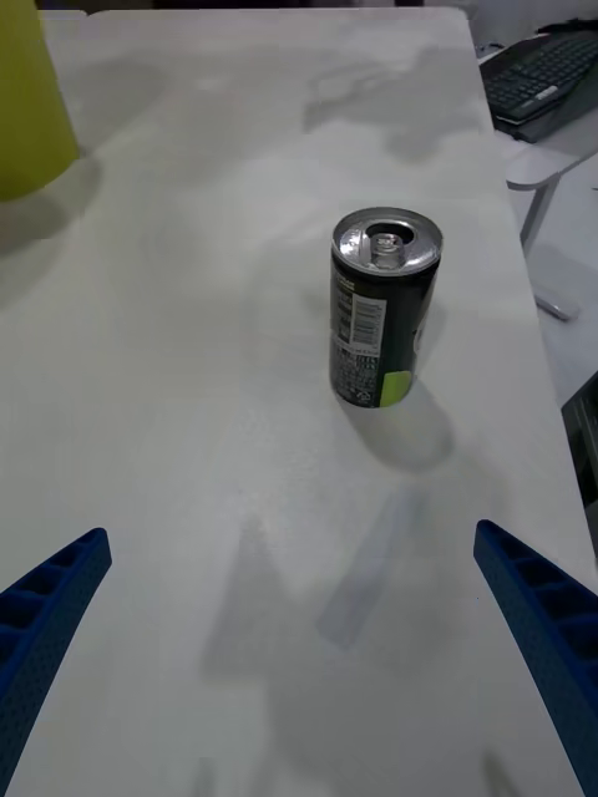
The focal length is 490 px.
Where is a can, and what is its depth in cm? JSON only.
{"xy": [383, 278], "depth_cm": 21.8}
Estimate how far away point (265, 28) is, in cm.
71.5
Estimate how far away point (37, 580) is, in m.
0.120
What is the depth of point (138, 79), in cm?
62.3
